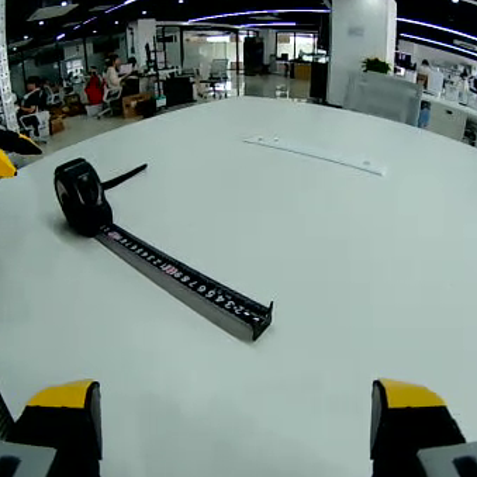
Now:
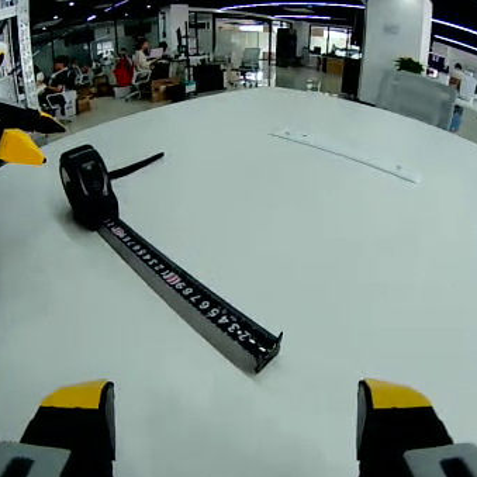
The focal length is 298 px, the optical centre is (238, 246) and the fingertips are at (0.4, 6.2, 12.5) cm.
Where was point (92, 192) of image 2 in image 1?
[88, 201]
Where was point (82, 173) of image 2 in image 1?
[78, 184]
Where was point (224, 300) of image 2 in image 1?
[218, 282]
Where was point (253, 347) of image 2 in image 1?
[248, 318]
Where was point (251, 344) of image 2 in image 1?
[246, 315]
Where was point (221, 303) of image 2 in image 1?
[216, 285]
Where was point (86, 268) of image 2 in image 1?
[84, 271]
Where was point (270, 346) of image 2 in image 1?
[264, 316]
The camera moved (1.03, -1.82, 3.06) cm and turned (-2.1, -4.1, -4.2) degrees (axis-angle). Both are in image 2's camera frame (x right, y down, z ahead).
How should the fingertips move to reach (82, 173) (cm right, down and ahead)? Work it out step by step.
Match in image 1: (78, 184)
Lens distortion: large, but it has little effect on this depth
Corrected for the turn = (78, 184) rotated by (2.1, 4.1, 4.2) degrees = (108, 164)
Shift in x = 108 − 82 = 26 px
Pixels from centre = 108 − 238 = -130 px
Depth = (focal length × move right − pixels from centre × move ahead) ÷ shift = (298 × 1.03 − (-130) × 3.06) ÷ 26 = (306.94 − (-397.8)) ÷ 26 = 704.74 ÷ 26 = 27.1 cm
Right of the camera ≈ -16.1 cm
Down from the camera ≈ -7.5 cm
From the fingertips = (right, down, depth) − fingertips = (-16.1, -7.5, 27.1) − (0.4, 6.2, 12.5) = (-16.5, -13.7, 14.6) cm
Between the fingers? no
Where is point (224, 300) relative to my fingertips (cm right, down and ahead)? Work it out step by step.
Match in image 1: (218, 282)
Lens distortion: small
Corrected for the turn = (218, 282) rotated by (2.1, 4.1, 4.2) degrees = (237, 270)
Shift in y = 270 − 300 = -30 px
Pixels from centre = 270 − 246 = 24 px
Depth = (focal length × move down − pixels from centre × move ahead) ÷ shift = (298 × (-1.82) − 24 × 3.06) ÷ (-30) = (-542.36 − 73.44) ÷ (-30) = -615.8 ÷ (-30) = 20.5 cm
Right of the camera = (x − centre x) × depth ÷ focal length = (224 − 238) × 20.5 ÷ 298 = -1.0 cm
Down from the camera = (y − centre y) × depth ÷ focal length = (300 − 246) × 20.5 ÷ 298 = 3.7 cm
From the fingertips = (right, down, depth) − fingertips = (-1.0, 3.7, 20.5) − (0.4, 6.2, 12.5) = (-1.4, -2.5, 8.0) cm
Between the fingers? no
